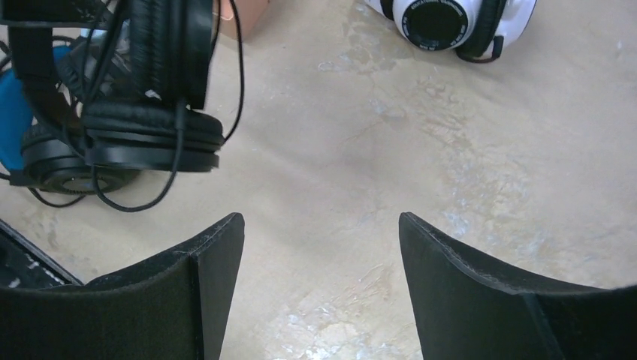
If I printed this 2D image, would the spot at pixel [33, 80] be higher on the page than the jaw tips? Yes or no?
yes
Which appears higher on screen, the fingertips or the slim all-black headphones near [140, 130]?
the slim all-black headphones near [140, 130]
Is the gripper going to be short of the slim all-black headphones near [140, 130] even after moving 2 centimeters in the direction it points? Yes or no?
yes
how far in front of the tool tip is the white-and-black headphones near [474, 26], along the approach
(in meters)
about 0.245 meters
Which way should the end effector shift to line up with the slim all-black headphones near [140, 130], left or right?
left
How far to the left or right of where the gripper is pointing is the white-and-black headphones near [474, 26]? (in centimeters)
right: 15.1 centimeters
